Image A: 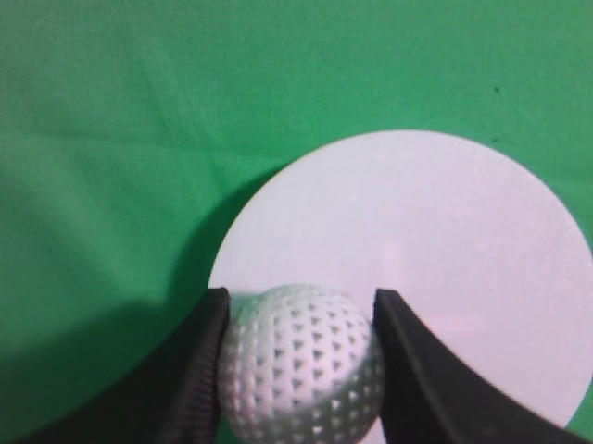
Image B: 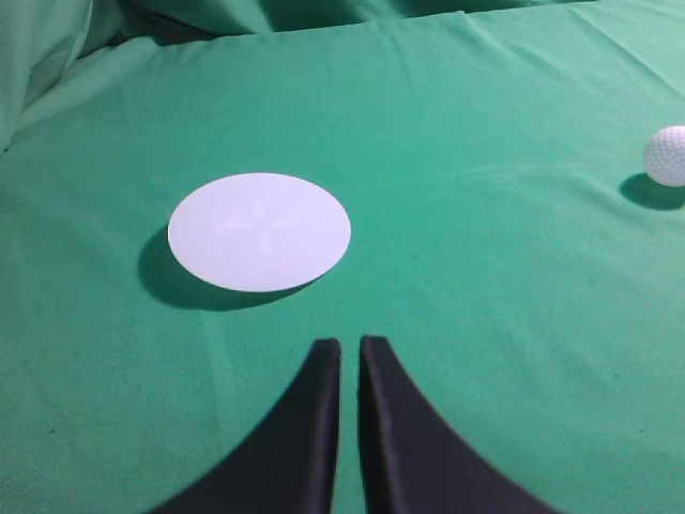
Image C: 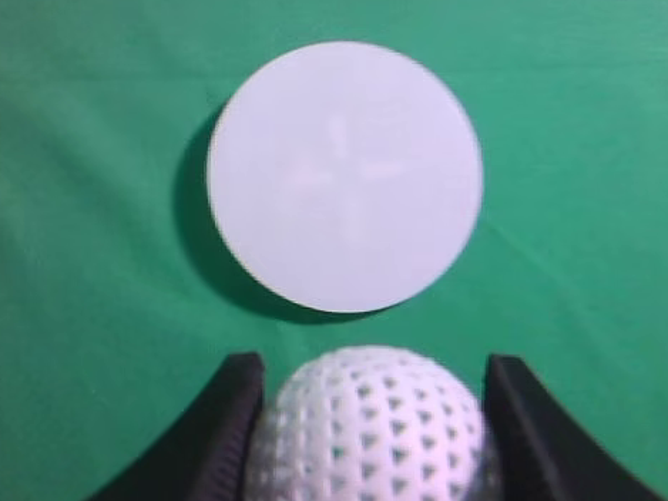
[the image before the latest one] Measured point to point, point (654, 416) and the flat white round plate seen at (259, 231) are 23.6 centimetres apart.
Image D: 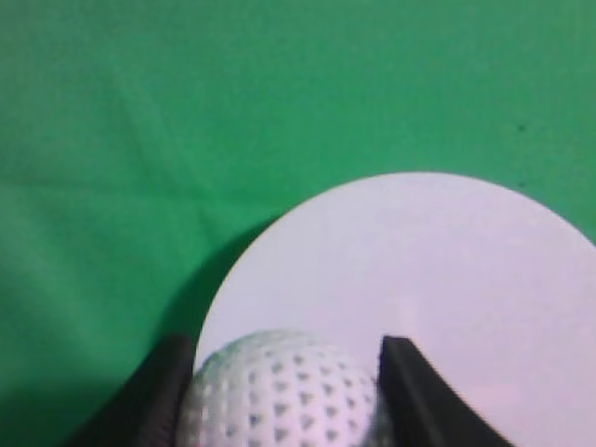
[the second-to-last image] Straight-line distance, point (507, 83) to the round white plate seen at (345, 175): 8.4 centimetres.
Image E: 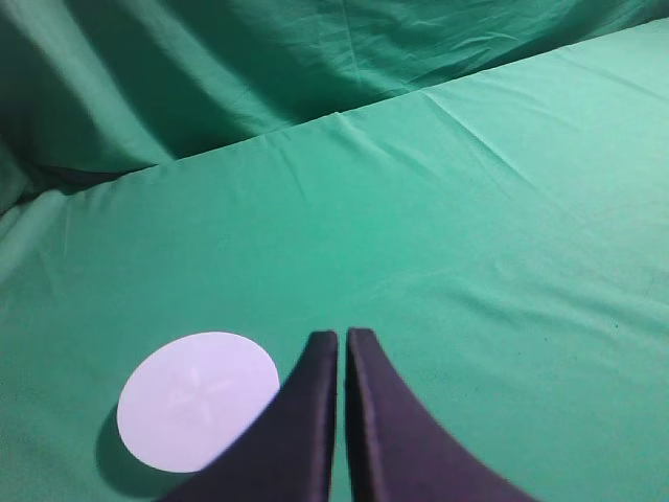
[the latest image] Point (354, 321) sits 43.1 centimetres from the camera.
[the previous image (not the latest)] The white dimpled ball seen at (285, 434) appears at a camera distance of 8.7 centimetres.
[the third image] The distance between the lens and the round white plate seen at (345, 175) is 31.0 centimetres.
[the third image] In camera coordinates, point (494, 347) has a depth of 29.5 centimetres.
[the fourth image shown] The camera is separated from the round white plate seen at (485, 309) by 16.7 centimetres.
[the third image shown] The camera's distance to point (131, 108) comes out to 34.5 centimetres.
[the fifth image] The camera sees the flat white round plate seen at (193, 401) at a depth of 38.2 centimetres.
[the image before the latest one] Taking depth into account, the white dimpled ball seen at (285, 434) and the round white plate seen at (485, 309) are 9.6 centimetres apart.
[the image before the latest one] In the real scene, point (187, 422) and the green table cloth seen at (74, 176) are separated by 13.8 centimetres, point to point.
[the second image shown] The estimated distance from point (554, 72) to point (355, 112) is 20.6 centimetres.
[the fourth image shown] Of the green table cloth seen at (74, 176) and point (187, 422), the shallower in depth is point (187, 422).
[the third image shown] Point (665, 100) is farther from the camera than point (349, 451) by 20.3 centimetres.
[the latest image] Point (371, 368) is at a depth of 9.7 centimetres.
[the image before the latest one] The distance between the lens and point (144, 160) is 20.4 centimetres.
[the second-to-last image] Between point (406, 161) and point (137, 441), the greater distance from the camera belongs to point (406, 161).
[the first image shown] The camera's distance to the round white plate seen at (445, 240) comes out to 14.7 centimetres.
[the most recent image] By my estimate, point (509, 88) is 71.8 centimetres from the camera.
